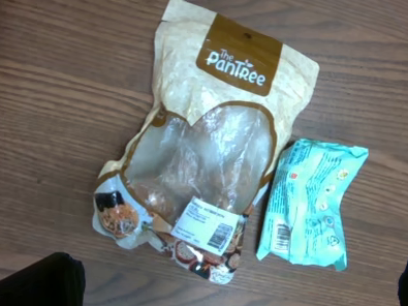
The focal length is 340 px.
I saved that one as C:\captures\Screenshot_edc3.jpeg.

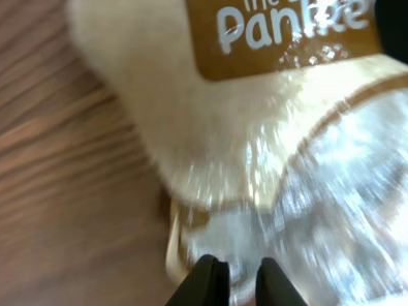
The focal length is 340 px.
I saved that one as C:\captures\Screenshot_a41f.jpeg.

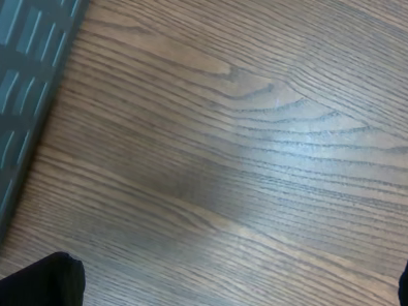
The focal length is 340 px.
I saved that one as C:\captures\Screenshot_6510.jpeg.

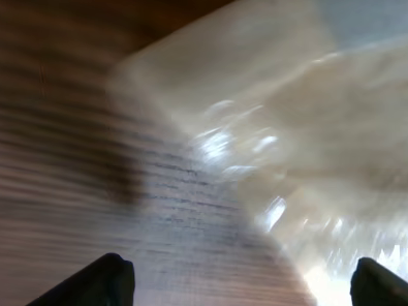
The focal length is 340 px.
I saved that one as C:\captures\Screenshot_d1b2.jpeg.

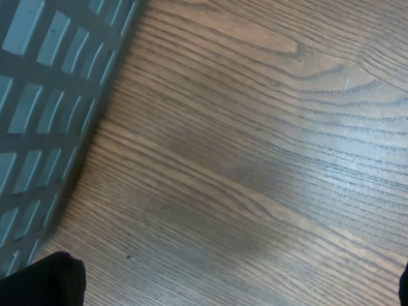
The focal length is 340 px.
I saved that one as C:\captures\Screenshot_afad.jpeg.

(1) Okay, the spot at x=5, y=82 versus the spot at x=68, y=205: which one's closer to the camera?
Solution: The spot at x=5, y=82.
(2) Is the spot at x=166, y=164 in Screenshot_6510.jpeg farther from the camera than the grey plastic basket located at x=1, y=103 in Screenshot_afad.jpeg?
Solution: Yes.
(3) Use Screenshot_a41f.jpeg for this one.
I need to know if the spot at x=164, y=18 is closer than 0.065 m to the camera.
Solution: No.
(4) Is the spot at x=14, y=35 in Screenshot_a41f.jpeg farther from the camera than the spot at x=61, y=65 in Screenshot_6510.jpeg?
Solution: No.
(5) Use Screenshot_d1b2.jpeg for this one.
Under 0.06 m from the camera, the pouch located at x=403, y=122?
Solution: No.
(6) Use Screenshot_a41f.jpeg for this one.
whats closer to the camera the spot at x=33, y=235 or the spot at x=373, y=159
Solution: The spot at x=373, y=159.
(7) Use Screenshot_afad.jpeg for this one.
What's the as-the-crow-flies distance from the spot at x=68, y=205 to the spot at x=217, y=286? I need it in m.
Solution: Approx. 0.144 m.
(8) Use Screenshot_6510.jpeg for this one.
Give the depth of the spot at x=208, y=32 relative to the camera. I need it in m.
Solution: Approx. 0.286 m.
